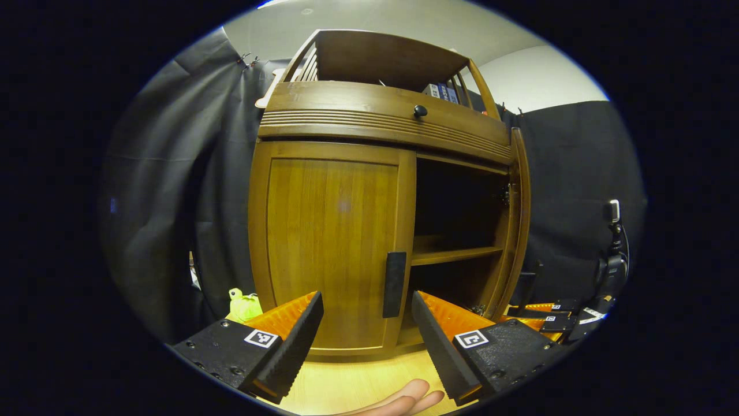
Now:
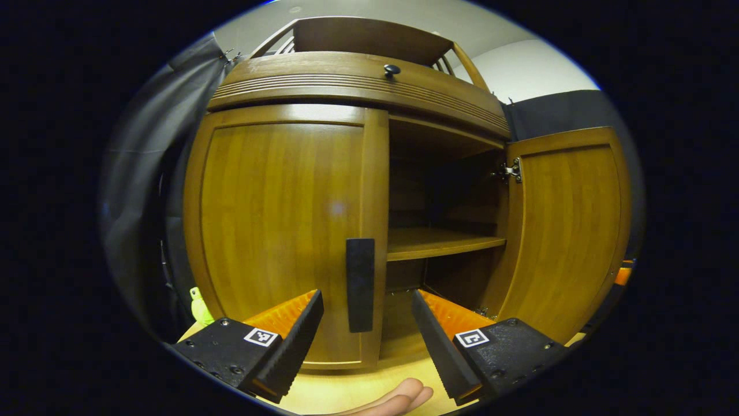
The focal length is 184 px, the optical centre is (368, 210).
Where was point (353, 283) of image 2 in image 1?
[390, 282]
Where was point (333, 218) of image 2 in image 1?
[376, 237]
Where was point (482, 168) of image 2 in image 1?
[488, 186]
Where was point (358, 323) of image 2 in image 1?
[390, 311]
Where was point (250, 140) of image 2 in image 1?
[308, 174]
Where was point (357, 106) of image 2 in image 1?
[392, 146]
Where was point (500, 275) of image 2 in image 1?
[496, 279]
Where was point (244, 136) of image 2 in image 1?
[302, 170]
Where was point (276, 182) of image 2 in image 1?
[334, 210]
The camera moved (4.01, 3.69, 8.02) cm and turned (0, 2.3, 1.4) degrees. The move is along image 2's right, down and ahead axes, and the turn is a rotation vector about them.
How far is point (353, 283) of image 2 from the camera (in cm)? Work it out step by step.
Match in image 1: (390, 282)
Lens distortion: too large to triangulate
Depth ≈ 17.1 cm
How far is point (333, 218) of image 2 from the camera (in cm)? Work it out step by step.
Match in image 1: (376, 237)
Lens distortion: small
Corrected for the turn = (376, 237) rotated by (0, -2.3, -1.4) degrees = (369, 237)
Shift in x = 369 − 333 = 36 px
Pixels from centre = 369 − 368 = 1 px
Depth = (focal length × move right − pixels from centre × move ahead) ÷ shift = (184 × 4.01 − 1 × 8.02) ÷ 36 = (737.84 − 8.02) ÷ 36 = 729.82 ÷ 36 = 20.3 cm
